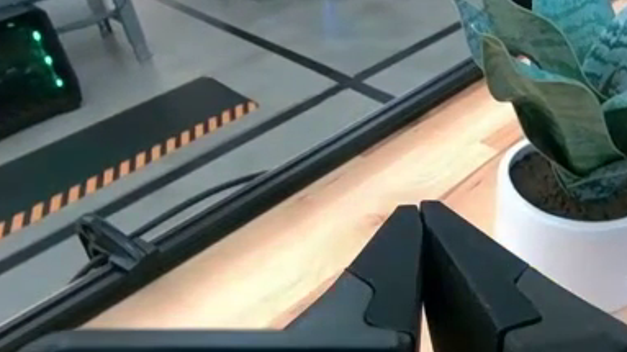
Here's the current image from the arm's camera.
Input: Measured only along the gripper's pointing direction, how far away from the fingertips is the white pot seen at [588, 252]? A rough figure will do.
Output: 16 centimetres
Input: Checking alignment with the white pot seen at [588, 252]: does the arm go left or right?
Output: Right
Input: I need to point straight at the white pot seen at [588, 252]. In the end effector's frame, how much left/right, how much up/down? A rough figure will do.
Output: 11 centimetres right, then 11 centimetres down
